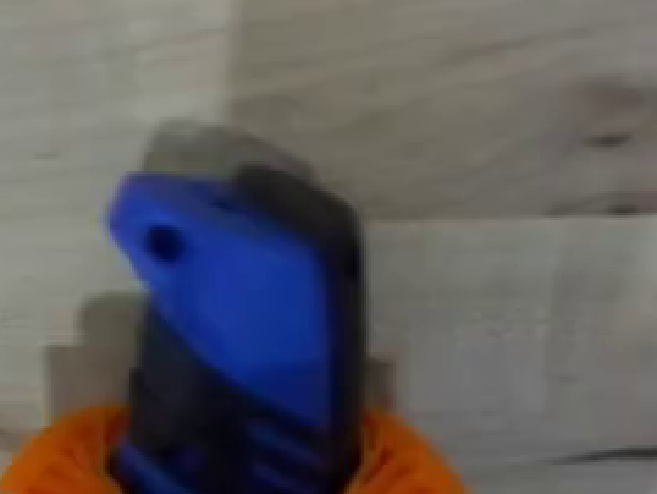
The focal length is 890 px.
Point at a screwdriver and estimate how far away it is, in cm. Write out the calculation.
Pixel: (245, 277)
Edge pixels: (125, 432), (362, 430)
Size in pixels = sqrt((362 - 125)**2 + (432 - 430)**2) = 237 px
Physical size ~ 4.7 cm
Depth = focal length * physical size / size in pixels = 890 * 4.7 / 237 = 17.6 cm
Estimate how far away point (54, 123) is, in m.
0.174
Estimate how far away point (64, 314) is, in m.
0.194
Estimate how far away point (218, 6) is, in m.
0.165
